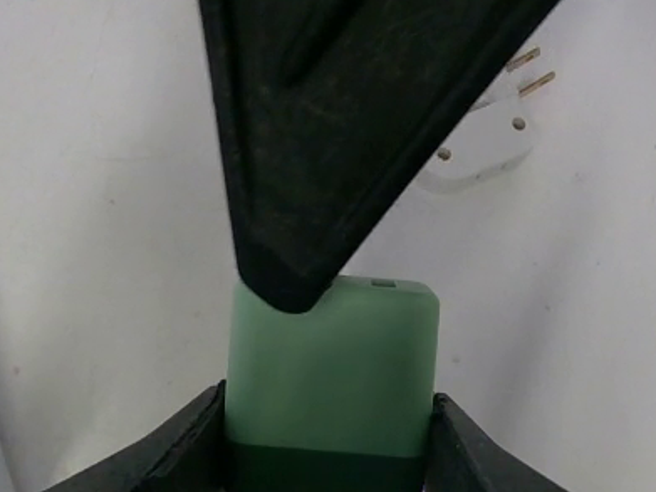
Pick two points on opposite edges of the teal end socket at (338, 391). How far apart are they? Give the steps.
Real size: about 4.0 cm
Opposite edges: (228, 383), (432, 399)
Size in the image = sqrt((432 - 228)^2 + (399 - 383)^2) = 205 px
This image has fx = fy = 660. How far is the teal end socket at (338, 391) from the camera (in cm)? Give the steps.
Distance from the camera = focal length * real size / size in the image = 660 * 4.0 / 205 = 12.9 cm
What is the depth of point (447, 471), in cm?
11.2
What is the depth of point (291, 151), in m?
0.10
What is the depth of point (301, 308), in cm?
10.7
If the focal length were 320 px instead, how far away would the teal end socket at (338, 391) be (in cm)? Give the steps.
Distance from the camera = focal length * real size / size in the image = 320 * 4.0 / 205 = 6.2 cm
